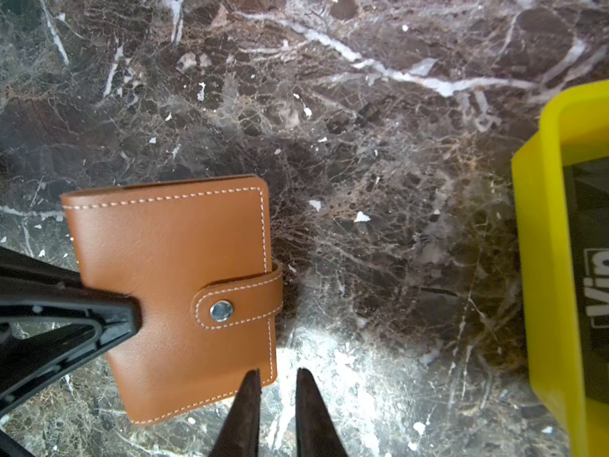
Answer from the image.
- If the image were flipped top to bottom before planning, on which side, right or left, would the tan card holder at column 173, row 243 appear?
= left
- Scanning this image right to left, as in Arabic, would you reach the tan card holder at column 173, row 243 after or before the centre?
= after
